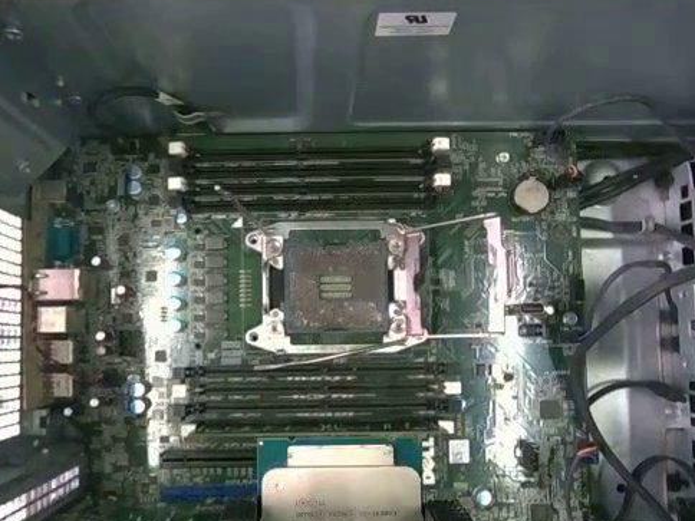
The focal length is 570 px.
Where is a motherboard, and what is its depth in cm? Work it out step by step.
Position in the image: (315, 284)
Edges: (41, 361), (567, 357)
Apparent size = sqrt((567 - 41)^2 + (361 - 357)^2) = 526 px
True size: about 29.6 cm
Depth = focal length * true size / apparent size = 570 * 29.6 / 526 = 32.1 cm
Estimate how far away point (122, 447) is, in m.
0.322
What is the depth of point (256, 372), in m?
0.323
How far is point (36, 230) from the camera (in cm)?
30.7
